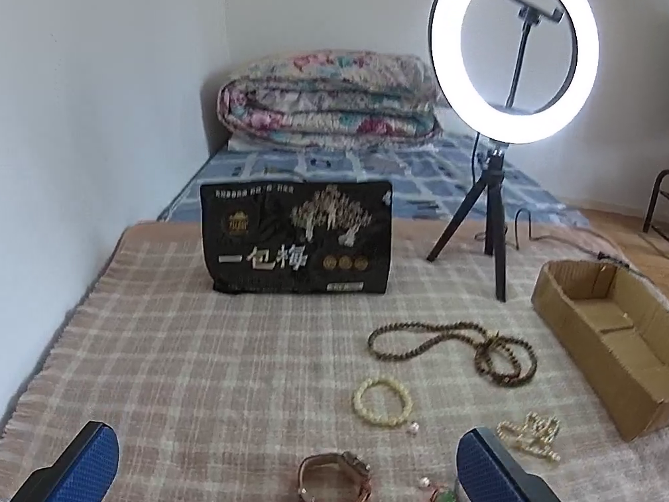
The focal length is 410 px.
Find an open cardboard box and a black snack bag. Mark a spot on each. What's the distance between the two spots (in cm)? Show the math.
Open cardboard box: pixel (628, 344), depth ≈ 39.9 cm
Black snack bag: pixel (299, 237), depth ≈ 50.7 cm
Difference across the image ≈ 46.0 cm
Depth difference = 50.7 − 39.9 = 10.8 cm
Straight-line distance = √(difference across the image² + depth difference²) = √(46.0² + 10.8²) = 47.3 cm
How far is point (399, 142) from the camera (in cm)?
121.6
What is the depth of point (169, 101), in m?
0.861
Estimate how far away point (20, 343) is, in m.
0.409
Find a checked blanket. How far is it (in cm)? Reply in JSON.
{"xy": [183, 370], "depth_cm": 42.2}
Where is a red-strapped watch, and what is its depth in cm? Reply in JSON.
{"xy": [334, 487], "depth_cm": 30.9}
